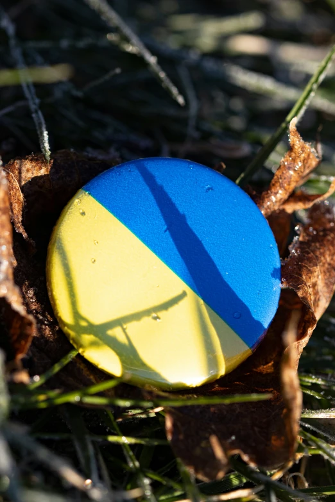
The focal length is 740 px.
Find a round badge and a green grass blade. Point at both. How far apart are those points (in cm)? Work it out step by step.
Round badge: at (164, 273), depth ≈ 12.1 cm
Green grass blade: at (125, 402), depth ≈ 10.4 cm
Offset in the image plane ≈ 1.8 cm
Depth offset = 12.1 - 10.4 = 1.7 cm
Distance = √(offset in the image plane² + depth offset²) = √(1.8² + 1.7²) = 2.5 cm
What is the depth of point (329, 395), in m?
0.132
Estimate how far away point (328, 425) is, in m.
0.129
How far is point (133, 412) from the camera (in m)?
0.120
